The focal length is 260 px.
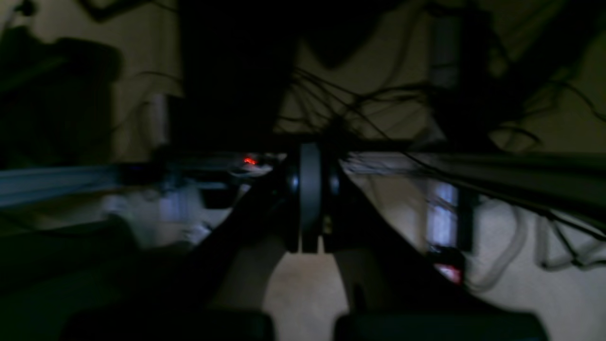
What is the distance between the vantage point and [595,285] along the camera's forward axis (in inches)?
21.40

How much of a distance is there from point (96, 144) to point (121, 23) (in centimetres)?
34.3

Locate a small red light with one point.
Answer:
(249, 161)

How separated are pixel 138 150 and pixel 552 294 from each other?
3.535 feet

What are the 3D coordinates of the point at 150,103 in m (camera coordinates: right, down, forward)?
(-0.424, -0.188, 0.690)

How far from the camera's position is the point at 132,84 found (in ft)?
2.276

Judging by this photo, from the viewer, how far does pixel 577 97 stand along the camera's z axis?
52.1cm

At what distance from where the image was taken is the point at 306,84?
61.0 centimetres

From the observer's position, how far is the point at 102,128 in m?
0.727

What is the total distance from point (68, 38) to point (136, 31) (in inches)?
8.84

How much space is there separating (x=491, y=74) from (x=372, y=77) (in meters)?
0.248

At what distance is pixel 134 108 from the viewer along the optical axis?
0.701 m

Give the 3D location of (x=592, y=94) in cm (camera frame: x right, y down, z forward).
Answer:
(58.4, -16.2, 51.6)

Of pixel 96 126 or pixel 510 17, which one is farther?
pixel 96 126

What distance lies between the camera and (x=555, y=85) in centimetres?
52.6

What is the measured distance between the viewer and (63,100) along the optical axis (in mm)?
740

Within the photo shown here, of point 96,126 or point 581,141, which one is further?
point 96,126
